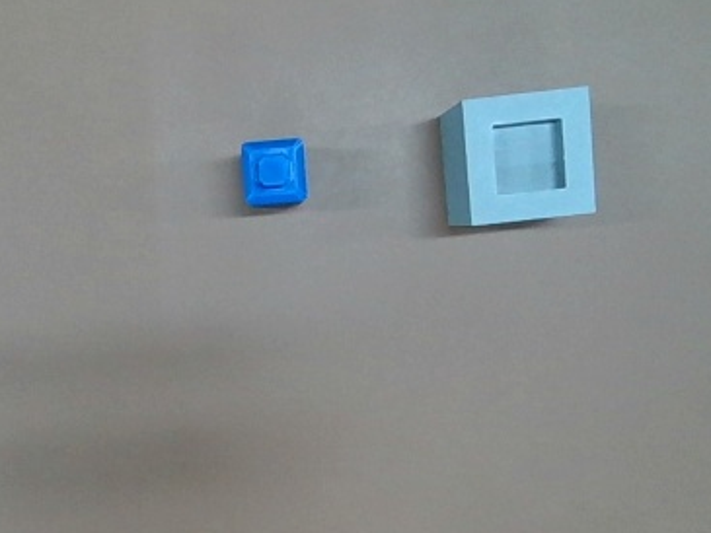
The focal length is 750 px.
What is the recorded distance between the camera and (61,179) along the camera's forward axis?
610mm

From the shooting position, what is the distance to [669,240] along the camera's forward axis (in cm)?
65.3

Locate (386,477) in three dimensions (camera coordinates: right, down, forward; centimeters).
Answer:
(2.6, 18.2, 64.2)

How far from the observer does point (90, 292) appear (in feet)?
2.02

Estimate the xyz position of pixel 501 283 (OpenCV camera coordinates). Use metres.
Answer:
(0.120, 0.015, 0.643)

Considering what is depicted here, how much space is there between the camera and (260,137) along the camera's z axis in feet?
2.04

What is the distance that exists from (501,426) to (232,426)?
0.751 feet

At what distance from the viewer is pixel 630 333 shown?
65.3 centimetres

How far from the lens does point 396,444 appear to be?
0.64m

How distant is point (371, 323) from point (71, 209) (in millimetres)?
269

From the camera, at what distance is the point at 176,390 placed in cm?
62.3

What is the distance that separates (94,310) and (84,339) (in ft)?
0.09

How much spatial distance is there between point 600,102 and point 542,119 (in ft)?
0.36

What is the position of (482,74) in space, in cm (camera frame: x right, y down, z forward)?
(10.1, -15.5, 63.6)

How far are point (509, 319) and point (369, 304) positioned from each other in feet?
0.39

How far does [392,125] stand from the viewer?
2.071 ft

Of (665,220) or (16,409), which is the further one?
(665,220)

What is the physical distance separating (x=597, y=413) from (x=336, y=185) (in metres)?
0.29

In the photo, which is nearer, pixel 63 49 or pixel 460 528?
pixel 63 49

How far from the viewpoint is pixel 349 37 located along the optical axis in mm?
626
